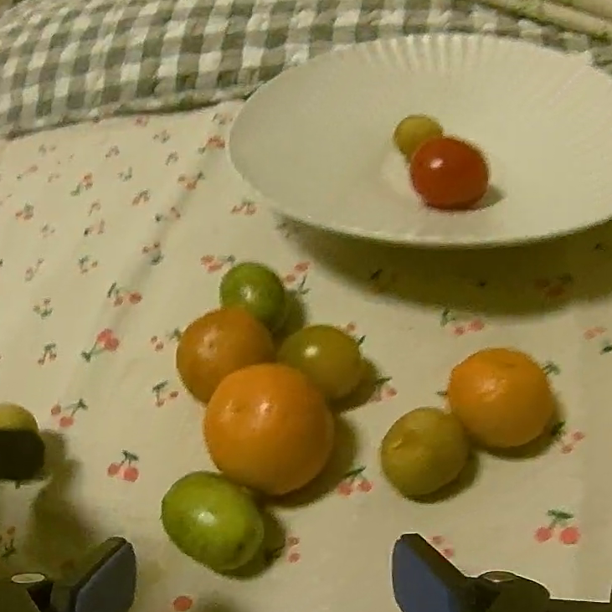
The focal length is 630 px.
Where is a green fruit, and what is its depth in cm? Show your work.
Location: (212, 519)
Endpoints: (165, 493), (265, 550)
Size in the image = √((265 − 165)² + (550 − 493)²) = 115 px
Actual size ≈ 3.6 cm
Distance from the camera = focal length × actual size ÷ size in the image = 630 × 3.6 ÷ 115 = 19.7 cm
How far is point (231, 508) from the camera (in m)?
0.185
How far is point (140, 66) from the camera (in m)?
0.400
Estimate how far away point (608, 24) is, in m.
0.306
